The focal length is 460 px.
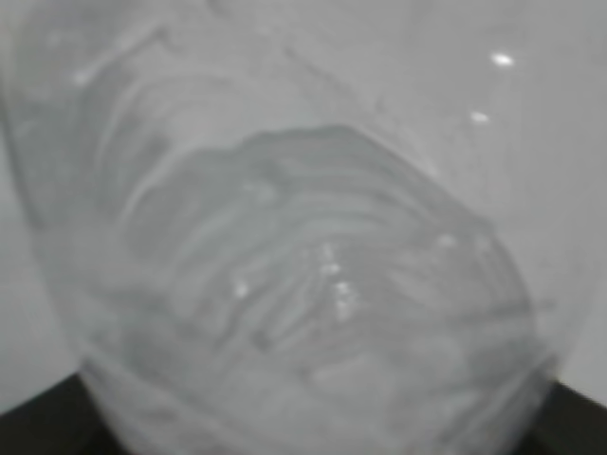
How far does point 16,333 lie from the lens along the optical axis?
275 mm

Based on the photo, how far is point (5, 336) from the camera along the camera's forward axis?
271mm

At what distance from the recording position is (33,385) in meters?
0.262
